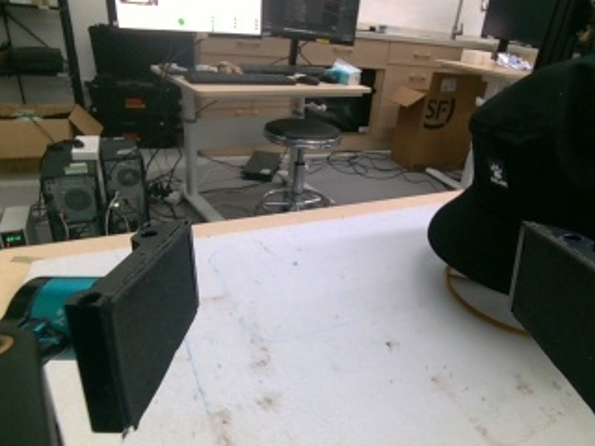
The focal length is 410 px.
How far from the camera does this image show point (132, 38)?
2608mm

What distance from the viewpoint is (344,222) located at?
589 mm

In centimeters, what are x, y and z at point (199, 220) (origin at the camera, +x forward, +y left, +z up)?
(188.9, 44.9, 1.3)

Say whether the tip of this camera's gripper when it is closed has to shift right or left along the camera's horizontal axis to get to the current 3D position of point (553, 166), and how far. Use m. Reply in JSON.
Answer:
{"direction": "right", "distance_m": 0.192}

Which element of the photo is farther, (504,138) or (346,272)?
(346,272)

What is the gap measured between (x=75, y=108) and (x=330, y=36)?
1596 mm

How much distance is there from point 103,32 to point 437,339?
2.940 meters

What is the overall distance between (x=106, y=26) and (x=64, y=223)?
1.742m

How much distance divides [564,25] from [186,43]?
1.929 meters

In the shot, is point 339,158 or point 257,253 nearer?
point 257,253

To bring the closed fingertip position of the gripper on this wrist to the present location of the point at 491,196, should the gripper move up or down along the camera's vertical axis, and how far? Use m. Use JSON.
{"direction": "up", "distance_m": 0.033}

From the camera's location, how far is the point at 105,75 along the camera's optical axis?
8.963ft

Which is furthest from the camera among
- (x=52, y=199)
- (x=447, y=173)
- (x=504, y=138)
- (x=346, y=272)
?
(x=447, y=173)

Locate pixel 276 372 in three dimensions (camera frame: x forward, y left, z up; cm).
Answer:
(33.5, 1.7, -12.4)

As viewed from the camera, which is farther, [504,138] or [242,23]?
[242,23]

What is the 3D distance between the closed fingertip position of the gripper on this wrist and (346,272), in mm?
366

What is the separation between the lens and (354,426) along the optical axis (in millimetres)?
293

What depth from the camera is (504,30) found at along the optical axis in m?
2.818

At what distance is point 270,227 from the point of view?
55.8 cm

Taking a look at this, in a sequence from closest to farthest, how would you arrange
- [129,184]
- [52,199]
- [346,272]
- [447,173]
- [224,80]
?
[346,272] → [52,199] → [224,80] → [129,184] → [447,173]

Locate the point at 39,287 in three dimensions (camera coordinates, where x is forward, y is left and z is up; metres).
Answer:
(0.074, 0.046, -0.011)

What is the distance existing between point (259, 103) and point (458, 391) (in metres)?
2.519

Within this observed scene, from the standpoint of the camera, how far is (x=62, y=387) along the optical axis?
0.310 m

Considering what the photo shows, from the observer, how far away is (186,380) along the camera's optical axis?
32.3cm

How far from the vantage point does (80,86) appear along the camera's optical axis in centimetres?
272.0

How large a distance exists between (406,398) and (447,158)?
286.0cm

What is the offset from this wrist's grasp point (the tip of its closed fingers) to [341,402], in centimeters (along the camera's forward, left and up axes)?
(19.8, -2.0, -13.2)
